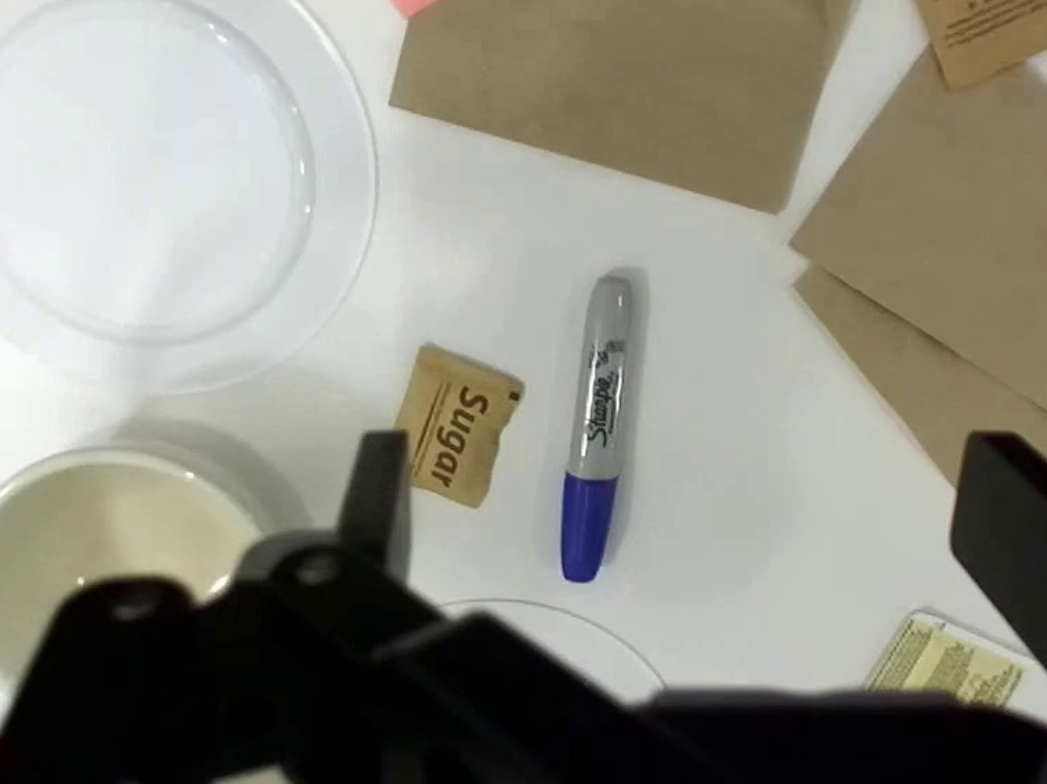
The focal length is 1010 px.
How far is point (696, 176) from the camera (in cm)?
40.1
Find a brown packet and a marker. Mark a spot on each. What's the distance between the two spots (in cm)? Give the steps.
Brown packet: pixel (459, 401), depth ≈ 43.0 cm
Marker: pixel (595, 456), depth ≈ 42.1 cm
Difference in the image plane ≈ 6.1 cm
Depth difference = 43.0 - 42.1 = 0.9 cm
Distance = √(difference in the image plane² + depth difference²) = √(6.1² + 0.9²) = 6.2 cm
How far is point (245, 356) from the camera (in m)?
0.429
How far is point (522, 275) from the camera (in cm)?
41.9
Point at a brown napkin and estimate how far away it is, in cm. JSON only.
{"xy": [631, 51], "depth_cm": 38.6}
